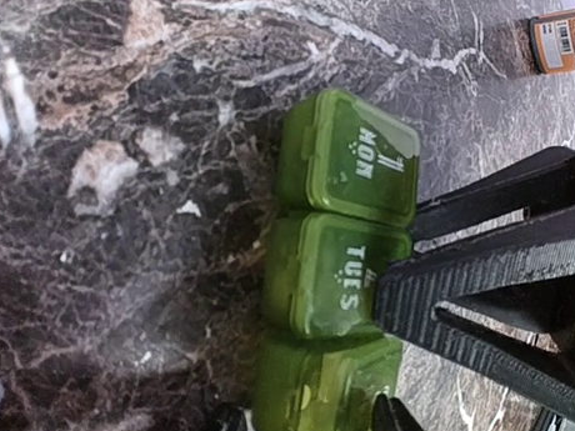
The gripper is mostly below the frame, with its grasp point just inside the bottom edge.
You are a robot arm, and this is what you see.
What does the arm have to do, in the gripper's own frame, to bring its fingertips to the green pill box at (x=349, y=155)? 0.9 centimetres to the right, then 5.5 centimetres up, then 3.0 centimetres forward.
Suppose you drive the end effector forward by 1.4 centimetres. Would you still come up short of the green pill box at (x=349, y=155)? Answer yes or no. Yes.
